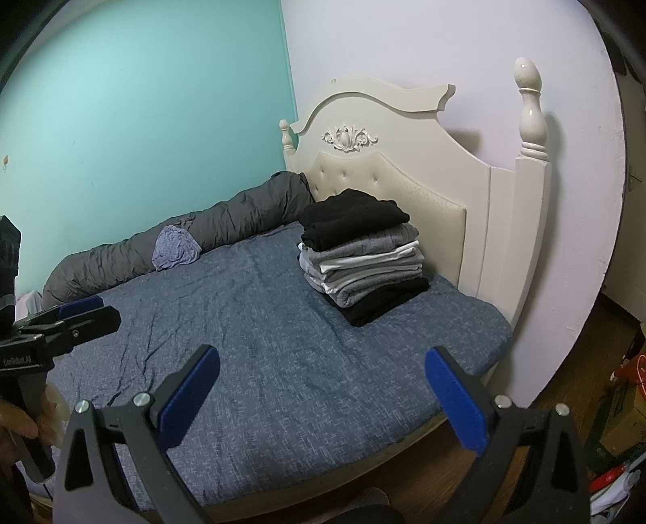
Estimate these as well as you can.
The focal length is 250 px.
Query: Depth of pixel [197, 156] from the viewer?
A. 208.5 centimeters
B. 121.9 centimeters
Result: B
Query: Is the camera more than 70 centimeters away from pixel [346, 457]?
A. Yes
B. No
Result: B
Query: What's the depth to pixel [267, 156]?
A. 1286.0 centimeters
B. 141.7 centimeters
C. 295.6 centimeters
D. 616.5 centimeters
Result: B
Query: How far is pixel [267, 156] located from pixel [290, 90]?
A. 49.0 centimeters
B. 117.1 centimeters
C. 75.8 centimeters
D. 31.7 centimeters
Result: A
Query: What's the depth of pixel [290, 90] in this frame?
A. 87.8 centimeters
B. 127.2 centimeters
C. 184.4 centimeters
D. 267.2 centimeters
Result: B
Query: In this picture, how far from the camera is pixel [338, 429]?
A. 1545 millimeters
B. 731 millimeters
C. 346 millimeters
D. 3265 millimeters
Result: C
